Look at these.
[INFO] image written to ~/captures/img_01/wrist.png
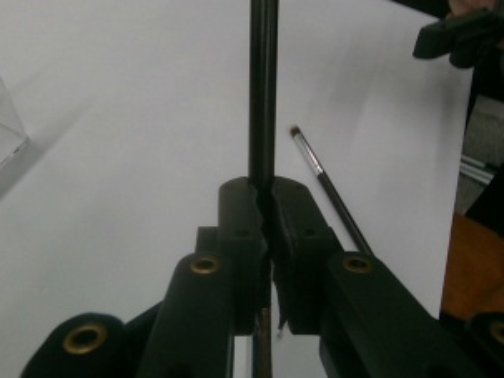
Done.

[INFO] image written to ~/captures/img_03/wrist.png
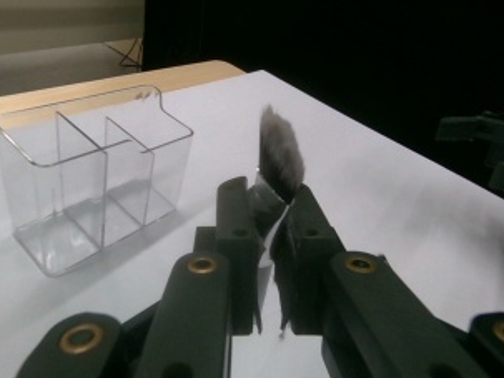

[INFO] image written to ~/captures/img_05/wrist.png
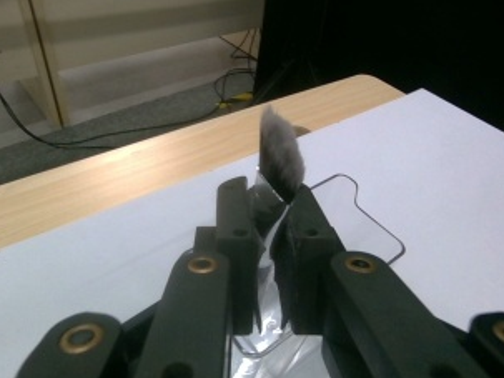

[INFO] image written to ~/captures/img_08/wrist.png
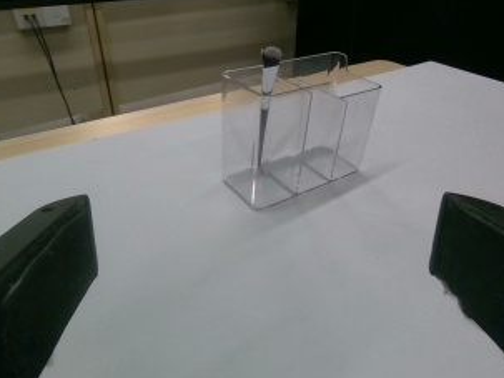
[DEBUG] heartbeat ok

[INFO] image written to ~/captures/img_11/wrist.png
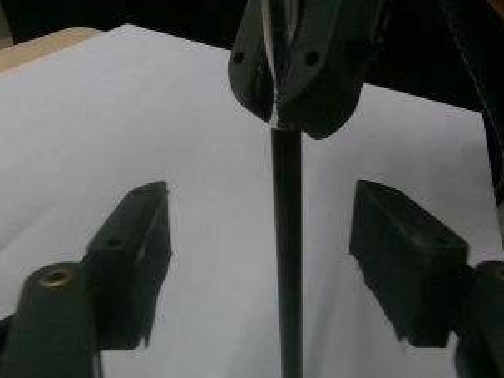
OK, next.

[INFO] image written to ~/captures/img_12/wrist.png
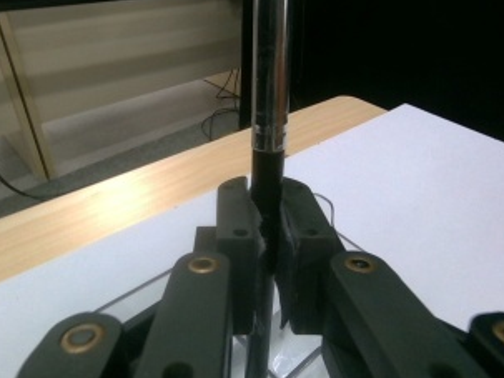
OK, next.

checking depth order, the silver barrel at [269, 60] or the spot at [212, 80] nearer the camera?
silver barrel at [269, 60]

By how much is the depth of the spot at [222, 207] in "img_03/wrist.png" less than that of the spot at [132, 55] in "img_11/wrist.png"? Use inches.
14.3

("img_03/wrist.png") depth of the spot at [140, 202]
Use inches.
11.0

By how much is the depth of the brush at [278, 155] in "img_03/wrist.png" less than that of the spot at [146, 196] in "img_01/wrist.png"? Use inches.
6.2

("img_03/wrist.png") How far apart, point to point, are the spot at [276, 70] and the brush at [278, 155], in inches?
51.1

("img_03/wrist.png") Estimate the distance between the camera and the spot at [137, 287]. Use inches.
10.4

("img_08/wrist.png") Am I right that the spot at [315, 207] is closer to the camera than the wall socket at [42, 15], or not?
yes

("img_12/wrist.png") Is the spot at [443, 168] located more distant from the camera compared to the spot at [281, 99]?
yes

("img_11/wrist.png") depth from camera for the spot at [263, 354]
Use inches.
7.3

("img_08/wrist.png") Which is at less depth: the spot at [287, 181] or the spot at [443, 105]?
spot at [287, 181]

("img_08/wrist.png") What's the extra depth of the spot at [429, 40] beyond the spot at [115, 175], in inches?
35.5

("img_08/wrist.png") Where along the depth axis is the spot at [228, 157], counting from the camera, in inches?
12.2

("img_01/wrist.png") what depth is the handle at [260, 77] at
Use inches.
3.3

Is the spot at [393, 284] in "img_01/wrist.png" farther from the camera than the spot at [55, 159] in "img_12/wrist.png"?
no

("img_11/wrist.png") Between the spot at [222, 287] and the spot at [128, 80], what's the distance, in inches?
11.2

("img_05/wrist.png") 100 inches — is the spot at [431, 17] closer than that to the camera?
yes

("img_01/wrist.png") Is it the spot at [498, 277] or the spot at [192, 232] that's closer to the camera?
spot at [192, 232]

